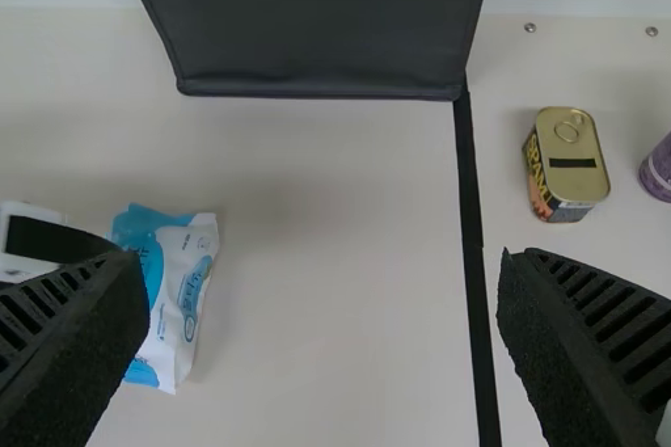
Pushing the wet wipes pack leftward: does that bring it nearer the image centre?
no
Would the test x < width / 2 evaluate to true for the wet wipes pack?
yes
